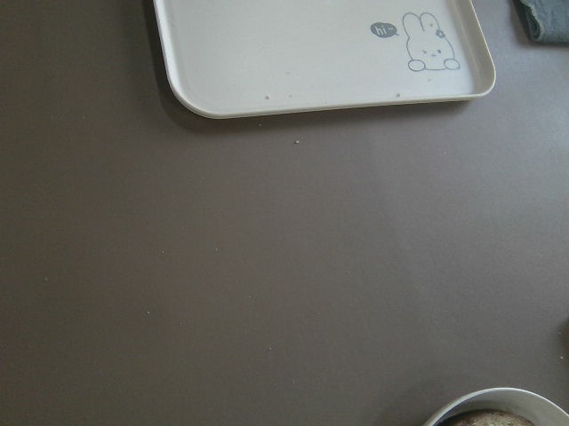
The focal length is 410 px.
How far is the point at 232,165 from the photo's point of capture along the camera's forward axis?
308mm

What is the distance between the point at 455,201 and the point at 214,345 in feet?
0.773

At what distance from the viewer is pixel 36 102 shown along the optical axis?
27.7 centimetres

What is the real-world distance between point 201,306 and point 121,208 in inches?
3.34

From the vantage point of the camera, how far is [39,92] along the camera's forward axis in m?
0.279

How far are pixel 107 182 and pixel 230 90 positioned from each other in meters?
0.116

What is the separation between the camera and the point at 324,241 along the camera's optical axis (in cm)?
31.4

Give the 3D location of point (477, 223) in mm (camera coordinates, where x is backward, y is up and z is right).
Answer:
(-363, -7, 169)

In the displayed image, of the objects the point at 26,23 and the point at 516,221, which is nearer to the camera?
the point at 26,23

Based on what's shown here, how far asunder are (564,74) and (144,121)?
17.43 inches

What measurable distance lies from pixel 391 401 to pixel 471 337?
0.088 m

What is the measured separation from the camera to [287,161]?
1.056 feet

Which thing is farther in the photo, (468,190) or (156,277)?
(468,190)

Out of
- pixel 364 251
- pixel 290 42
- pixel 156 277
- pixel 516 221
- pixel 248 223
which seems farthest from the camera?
pixel 516 221

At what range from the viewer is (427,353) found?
1.038 feet

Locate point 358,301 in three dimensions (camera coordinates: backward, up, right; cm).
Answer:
(-31.0, -6.5, 5.5)

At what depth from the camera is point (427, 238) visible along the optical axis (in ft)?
1.125

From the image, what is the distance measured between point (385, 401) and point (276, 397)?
0.081m

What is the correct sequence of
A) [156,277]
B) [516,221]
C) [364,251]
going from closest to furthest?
[156,277]
[364,251]
[516,221]

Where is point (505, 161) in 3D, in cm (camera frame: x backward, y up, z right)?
(-39.1, 5.2, 20.8)

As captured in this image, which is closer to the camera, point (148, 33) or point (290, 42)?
point (148, 33)

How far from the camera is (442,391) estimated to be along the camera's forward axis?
1.023ft

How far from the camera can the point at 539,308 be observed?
36.0cm
